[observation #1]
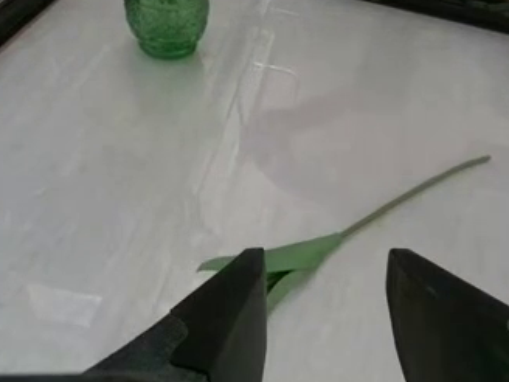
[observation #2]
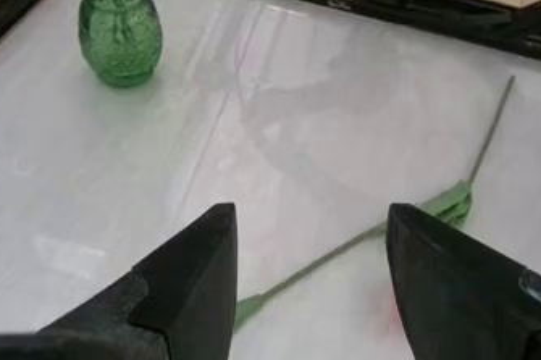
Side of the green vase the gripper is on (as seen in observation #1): right
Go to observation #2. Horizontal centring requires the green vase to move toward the right.
